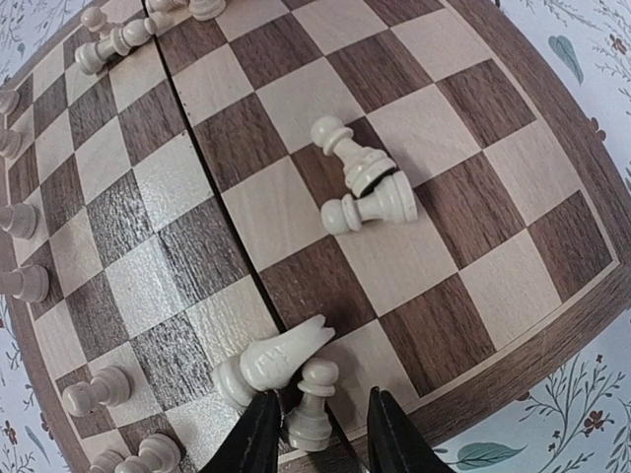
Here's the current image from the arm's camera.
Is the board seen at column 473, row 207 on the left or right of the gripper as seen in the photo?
Right, I think.
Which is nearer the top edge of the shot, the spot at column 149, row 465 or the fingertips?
The fingertips are nearer the top of the shot than the spot at column 149, row 465.
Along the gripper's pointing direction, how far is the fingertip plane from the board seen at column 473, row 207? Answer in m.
0.034 m in the pointing direction.
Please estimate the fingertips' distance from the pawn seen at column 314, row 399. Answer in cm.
My estimate: 0.3 cm.
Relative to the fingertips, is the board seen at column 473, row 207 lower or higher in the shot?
The board seen at column 473, row 207 is higher in the shot.
